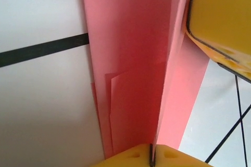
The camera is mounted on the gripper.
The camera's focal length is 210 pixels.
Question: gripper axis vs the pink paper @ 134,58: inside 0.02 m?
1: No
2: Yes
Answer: 1

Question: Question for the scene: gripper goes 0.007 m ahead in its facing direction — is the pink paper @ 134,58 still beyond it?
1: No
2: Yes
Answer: 2

